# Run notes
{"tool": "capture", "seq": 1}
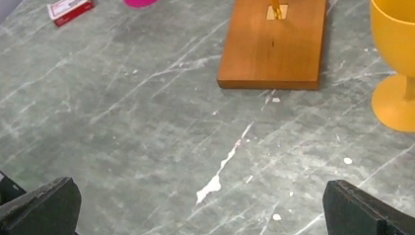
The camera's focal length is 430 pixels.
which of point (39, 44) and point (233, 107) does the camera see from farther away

Point (39, 44).

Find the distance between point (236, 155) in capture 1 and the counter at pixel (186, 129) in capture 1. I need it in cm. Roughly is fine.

Approx. 7 cm.

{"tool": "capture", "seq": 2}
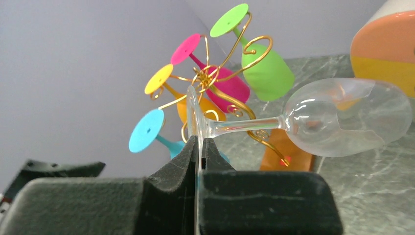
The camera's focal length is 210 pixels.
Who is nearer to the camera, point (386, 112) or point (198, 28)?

Point (386, 112).

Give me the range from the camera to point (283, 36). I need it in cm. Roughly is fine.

Approx. 69 cm.

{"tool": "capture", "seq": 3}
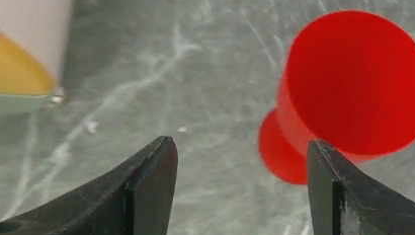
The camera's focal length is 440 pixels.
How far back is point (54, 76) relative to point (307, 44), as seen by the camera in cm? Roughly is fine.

Approx. 5 cm.

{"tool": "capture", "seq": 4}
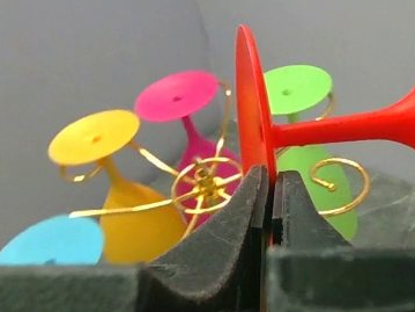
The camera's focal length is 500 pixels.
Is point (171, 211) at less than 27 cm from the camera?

Nope.

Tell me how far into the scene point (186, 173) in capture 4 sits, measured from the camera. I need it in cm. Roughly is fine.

Approx. 40 cm.

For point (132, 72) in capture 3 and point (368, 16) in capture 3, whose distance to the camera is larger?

Point (132, 72) in capture 3.

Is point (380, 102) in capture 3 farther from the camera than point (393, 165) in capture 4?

Nope.

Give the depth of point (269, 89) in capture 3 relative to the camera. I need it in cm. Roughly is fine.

Approx. 40 cm.

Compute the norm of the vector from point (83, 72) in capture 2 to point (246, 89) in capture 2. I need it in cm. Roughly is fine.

Approx. 48 cm.

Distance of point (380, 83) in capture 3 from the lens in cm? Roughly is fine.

Approx. 23 cm.

